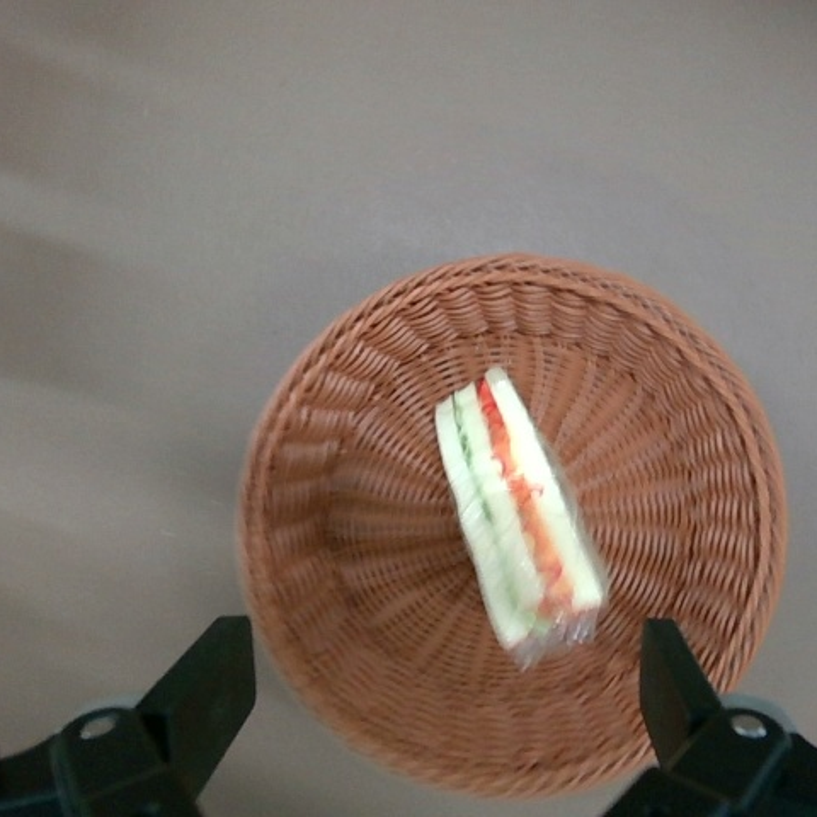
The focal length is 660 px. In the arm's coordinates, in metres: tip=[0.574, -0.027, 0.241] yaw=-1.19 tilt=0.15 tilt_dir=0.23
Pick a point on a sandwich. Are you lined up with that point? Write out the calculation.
Sandwich: pixel (509, 509)
Spot straight below the gripper: (468, 521)
Gap right in the image ~ 0.020 m
Gap up in the image ~ 0.006 m
Image right, in the arm's axes = (cos(yaw), sin(yaw)) = (cos(-1.19), sin(-1.19)) = (0.372, -0.928)
Image up, in the arm's axes = (-sin(yaw), cos(yaw)) = (0.928, 0.372)
Move = gap right * image right + gap up * image up = 0.020 * (0.372, -0.928) + 0.006 * (0.928, 0.372) = (0.013, -0.016) m
Target = tip + move = (0.574, -0.027) + (0.013, -0.016) = (0.587, -0.043) m
Distance to move = sqrt(0.013**2 + (-0.016)**2) = 0.021 m
Lined up (within 0.02 m)? 0.021 >= 0.02, so no
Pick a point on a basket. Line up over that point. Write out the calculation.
Basket: pixel (336, 562)
Spot straight below the gripper: (468, 521)
Gap right in the image ~ -0.082 m
Gap up in the image ~ -0.037 m
Image right, in the arm's axes = (cos(yaw), sin(yaw)) = (cos(-1.19), sin(-1.19)) = (0.372, -0.928)
Image up, in the arm's axes = (-sin(yaw), cos(yaw)) = (0.928, 0.372)
Move = gap right * image right + gap up * image up = -0.082 * (0.372, -0.928) + (-0.037) * (0.928, 0.372) = (-0.065, 0.062) m
Target = tip + move = (0.574, -0.027) + (-0.065, 0.062) = (0.509, 0.035) m
Distance to move = sqrt((-0.065)**2 + 0.062**2) = 0.090 m
Lined up before moving (within 0.02 m)? 0.090 >= 0.02, so no
